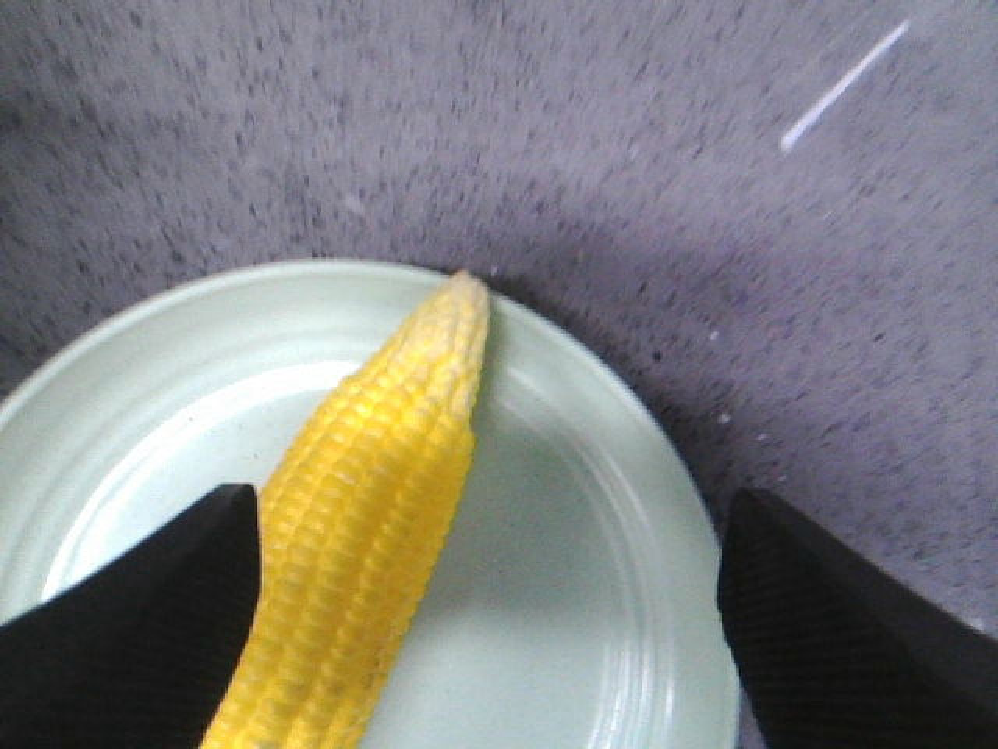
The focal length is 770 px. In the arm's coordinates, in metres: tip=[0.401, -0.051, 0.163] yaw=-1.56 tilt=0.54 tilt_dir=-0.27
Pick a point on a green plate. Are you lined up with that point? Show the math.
Green plate: pixel (566, 628)
Where the gripper would land: (450, 516)
Gap right in the picture ≈ 0.034 m
Gap up in the picture ≈ -0.029 m
Picture right, in the arm's axes = (cos(yaw), sin(yaw)) = (cos(-1.56), sin(-1.56)) = (0.011, -1.000)
Picture up, in the arm's axes = (-sin(yaw), cos(yaw)) = (1.000, 0.011)
Move = gap right · picture right + gap up · picture up = 0.034 · (0.011, -1.000) + (-0.029) · (1.000, 0.011) = (-0.029, -0.034) m
Goal = tip + move = (0.401, -0.051) + (-0.029, -0.034) = (0.372, -0.085) m
Distance to move = √((-0.029)² + (-0.034)²) = 0.045 m
Lined up (within 0.02 m)? 0.045 ≥ 0.02, so no
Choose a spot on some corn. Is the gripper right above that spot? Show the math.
Corn: pixel (359, 503)
Where the gripper would land: (450, 516)
Gap right in the picture ≈ -0.021 m
Gap up in the picture ≈ 0.003 m
Picture right, in the arm's axes = (cos(yaw), sin(yaw)) = (cos(-1.56), sin(-1.56)) = (0.011, -1.000)
Picture up, in the arm's axes = (-sin(yaw), cos(yaw)) = (1.000, 0.011)
Move = gap right · picture right + gap up · picture up = -0.021 · (0.011, -1.000) + 0.003 · (1.000, 0.011) = (0.003, 0.021) m
Goal = tip + move = (0.401, -0.051) + (0.003, 0.021) = (0.404, -0.030) m
Distance to move = √(0.003² + 0.021²) = 0.021 m
Lined up (within 0.02 m)? 0.021 ≥ 0.02, so no
